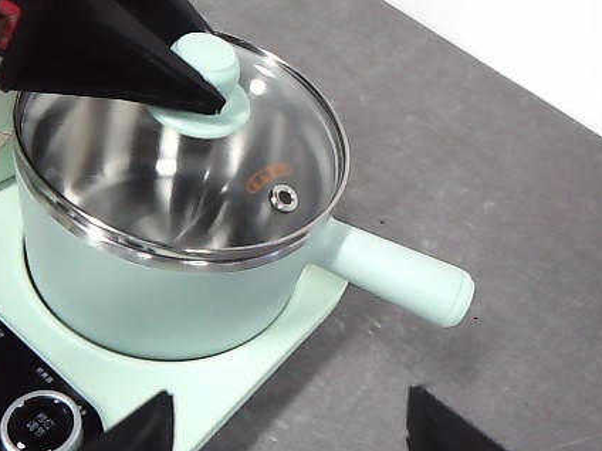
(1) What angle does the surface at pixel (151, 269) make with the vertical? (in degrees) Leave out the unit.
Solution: 1
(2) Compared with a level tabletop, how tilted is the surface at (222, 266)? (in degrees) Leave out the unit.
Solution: 87
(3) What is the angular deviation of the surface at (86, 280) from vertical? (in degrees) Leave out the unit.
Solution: 1
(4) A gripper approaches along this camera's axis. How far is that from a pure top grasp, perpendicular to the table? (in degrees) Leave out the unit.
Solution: 43
